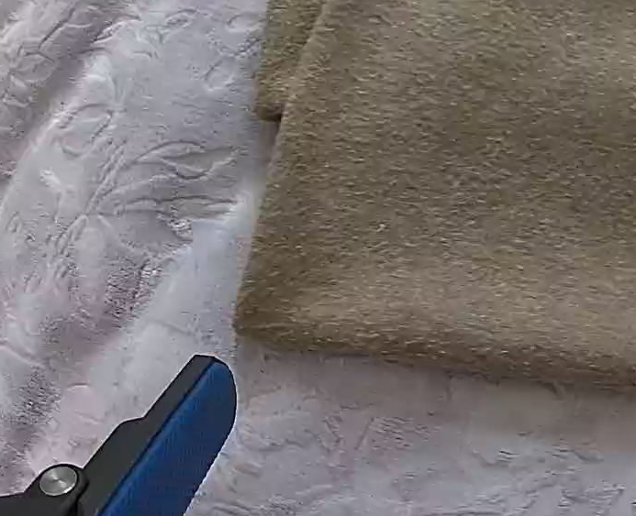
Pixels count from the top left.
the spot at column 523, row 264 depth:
7.5 inches
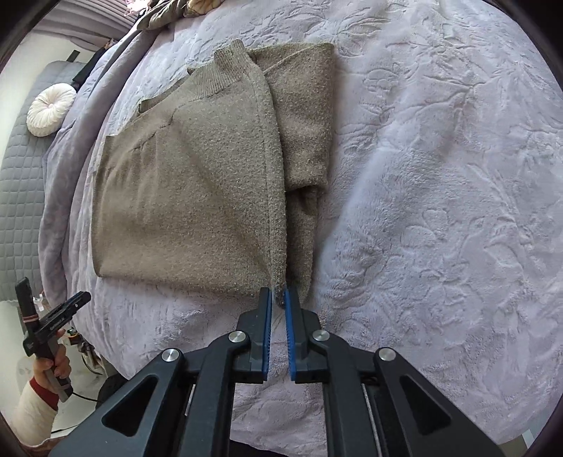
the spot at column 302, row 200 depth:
6.2 inches
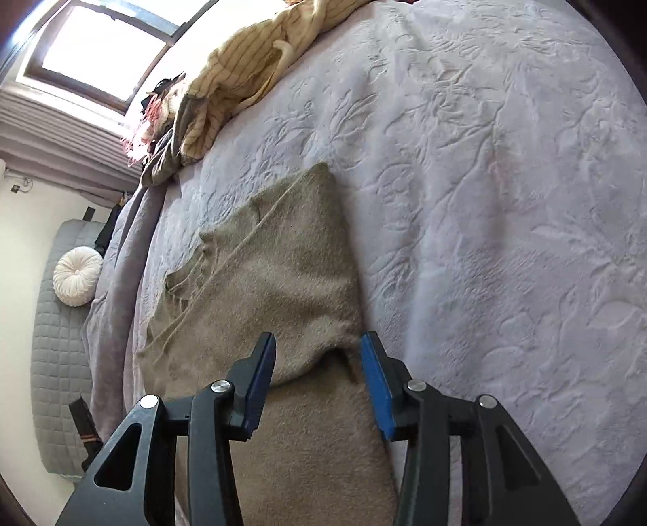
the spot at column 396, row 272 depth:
6.2 inches
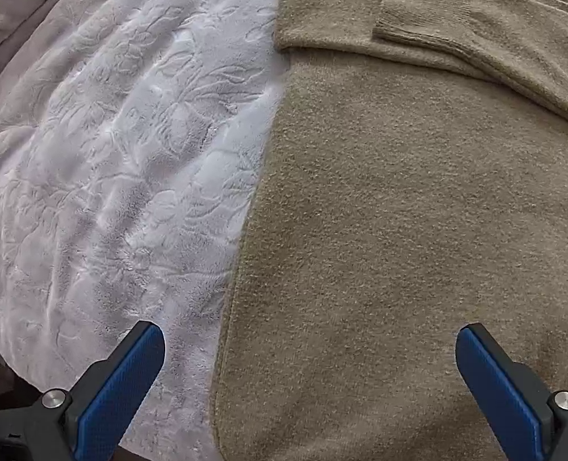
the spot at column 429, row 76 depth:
8.9 inches
